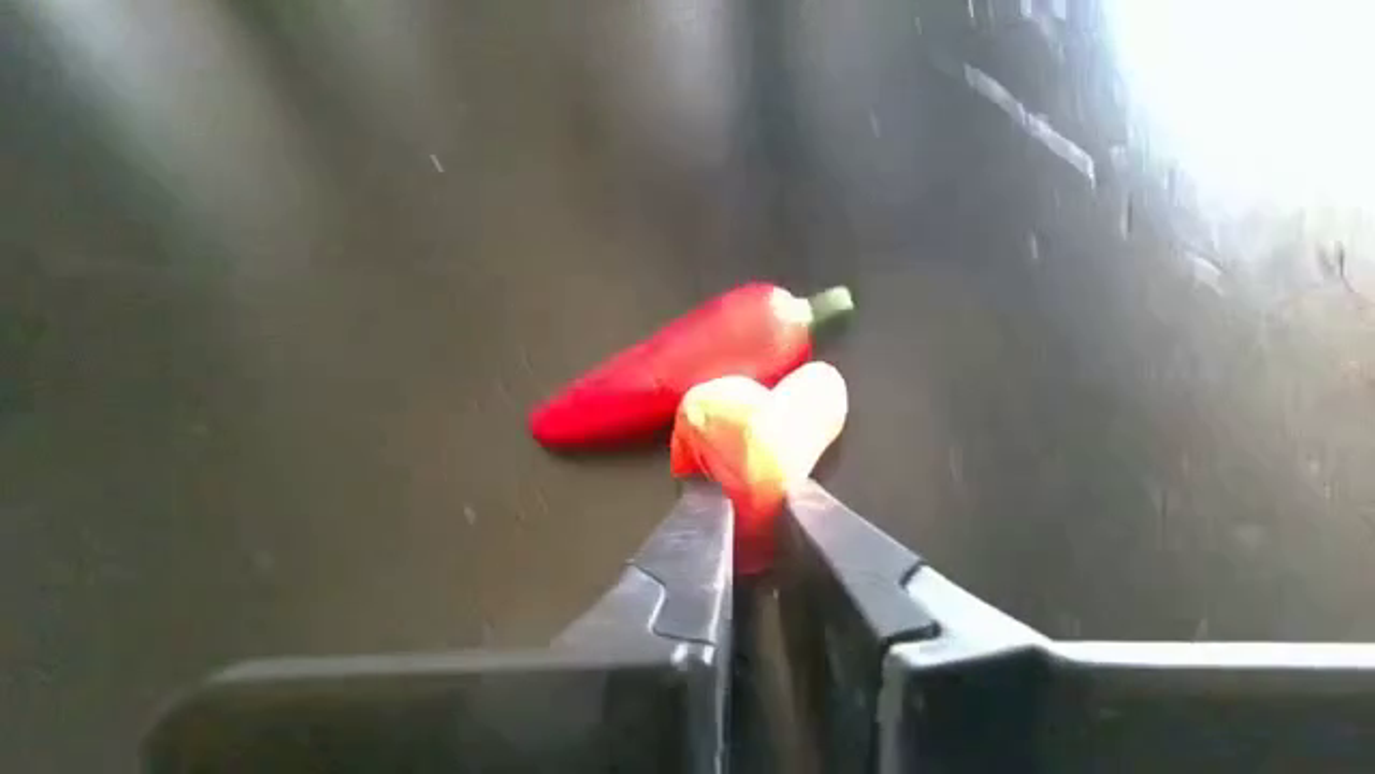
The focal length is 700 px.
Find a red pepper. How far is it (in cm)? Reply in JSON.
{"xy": [742, 336], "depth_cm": 12.5}
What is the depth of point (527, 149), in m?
0.178
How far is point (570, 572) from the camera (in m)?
0.123
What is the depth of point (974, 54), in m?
0.172
